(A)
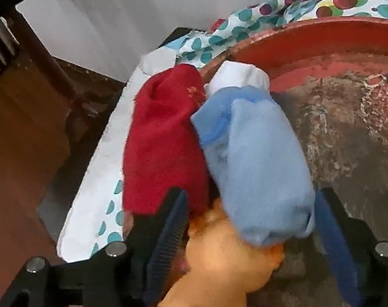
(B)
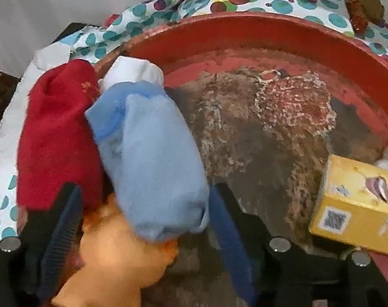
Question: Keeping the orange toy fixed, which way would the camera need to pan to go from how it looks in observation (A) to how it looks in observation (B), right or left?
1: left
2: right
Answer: 2

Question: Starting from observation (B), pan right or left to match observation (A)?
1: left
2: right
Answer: 1

